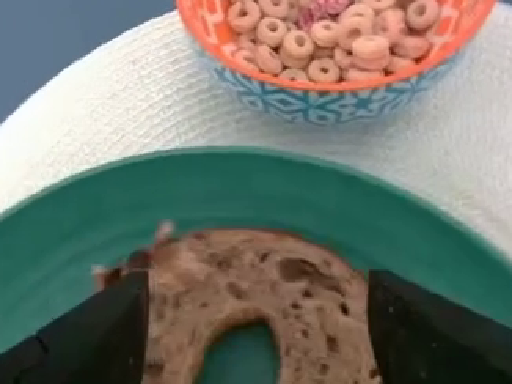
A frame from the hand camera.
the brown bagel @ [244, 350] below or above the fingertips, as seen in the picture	below
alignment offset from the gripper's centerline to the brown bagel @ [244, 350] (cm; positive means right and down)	(0.2, 5.4)
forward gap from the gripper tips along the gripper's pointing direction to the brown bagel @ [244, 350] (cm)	5.1
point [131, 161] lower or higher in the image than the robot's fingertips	higher
